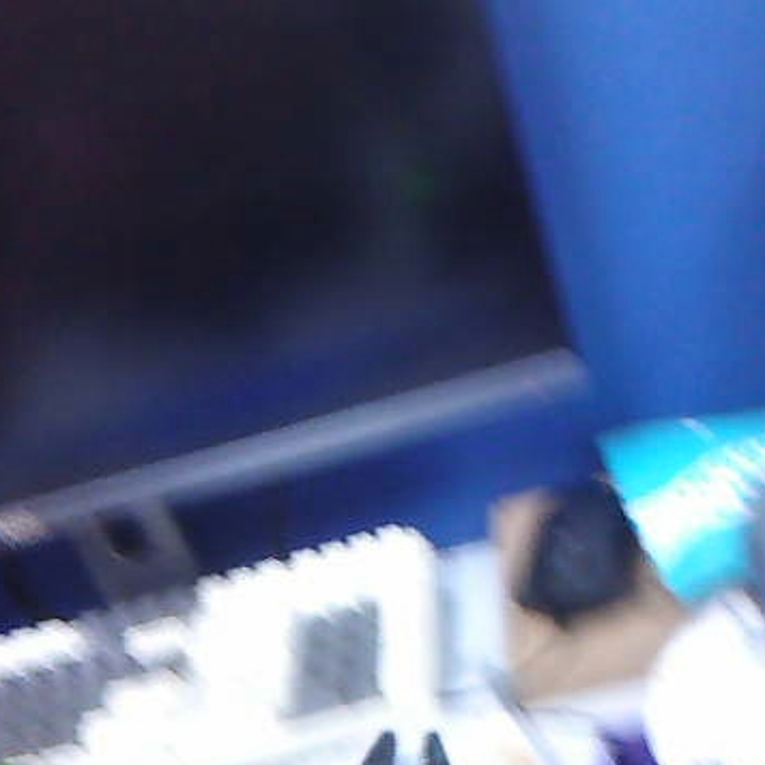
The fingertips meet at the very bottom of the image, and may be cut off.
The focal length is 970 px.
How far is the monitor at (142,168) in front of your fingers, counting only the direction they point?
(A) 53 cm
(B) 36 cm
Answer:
(B) 36 cm
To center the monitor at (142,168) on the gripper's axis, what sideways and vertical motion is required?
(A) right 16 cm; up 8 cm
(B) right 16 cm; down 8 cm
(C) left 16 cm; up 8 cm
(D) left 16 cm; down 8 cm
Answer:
(D) left 16 cm; down 8 cm
